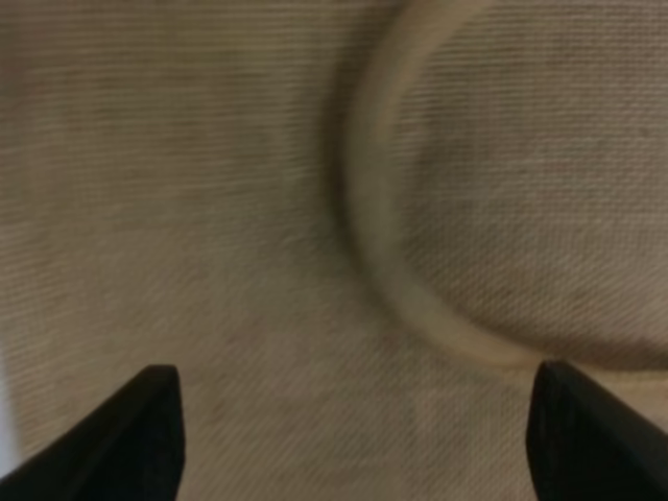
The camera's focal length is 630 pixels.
**Question:** If I drew a straight line from the coarse weave near (209, 209) to the handle near (376, 240), how long would it be in mm? Roughly is fine.
**Answer:** About 52 millimetres

**Question:** Give the 3D distance separating the spot at (263, 300) and the spot at (524, 214). (in mm) Roughly is fine.
**Answer:** About 87 millimetres

**Question:** the depth at the spot at (521, 43) in mm? Roughly is fine.
**Answer:** About 187 millimetres

**Question:** Distance of the coarse weave near (209, 209) from the lens in mm? Roughly is fine.
**Answer:** About 194 millimetres

